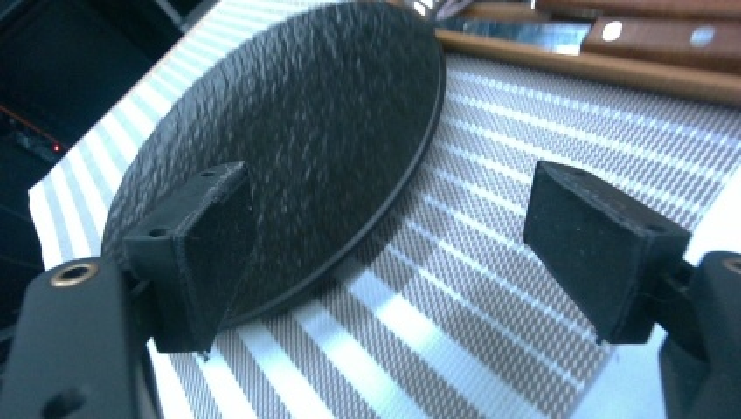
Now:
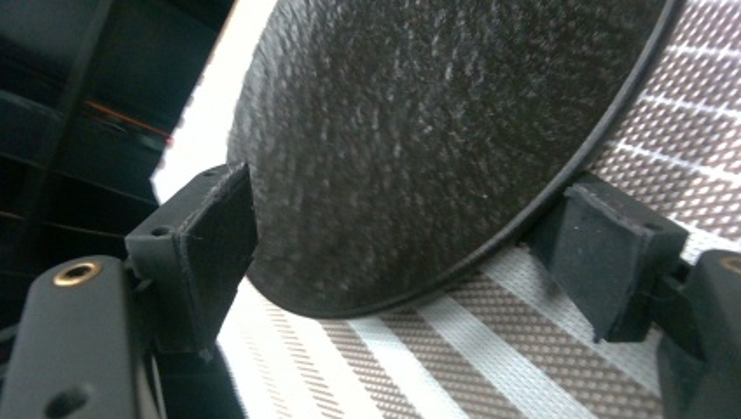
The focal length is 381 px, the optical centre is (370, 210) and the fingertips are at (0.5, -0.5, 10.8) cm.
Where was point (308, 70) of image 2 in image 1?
[213, 138]
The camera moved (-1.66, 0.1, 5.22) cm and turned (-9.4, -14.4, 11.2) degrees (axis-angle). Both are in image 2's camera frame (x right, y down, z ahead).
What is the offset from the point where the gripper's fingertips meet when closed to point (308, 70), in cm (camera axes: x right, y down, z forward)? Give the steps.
In image 1: (213, 138)
Lens distortion: small
Without the rotation = (213, 138) rotated by (9.4, 14.4, -11.2) degrees = (296, 101)
Parallax in y = 101 - 70 = 31 px
Pixels from centre = 101 - 210 = -109 px
Depth = (focal length * move down - pixels from centre * move ahead) / parallax = (381 * 0.1 - (-109) * 5.22) / 31 = (38.1 - (-568.98)) / 31 = 607.08 / 31 = 19.6 cm
Right of the camera = (x - centre x) * depth / focal length = (308 - 370) * 19.6 / 381 = -3.2 cm
Down from the camera = (y - centre y) * depth / focal length = (70 - 210) * 19.6 / 381 = -7.2 cm
Offset = (right, down, depth) - fingertips = (-3.2, -7.2, 19.6) - (0.5, -0.5, 10.8) = (-3.7, -6.7, 8.8) cm
Is that point where the fingertips would close? no
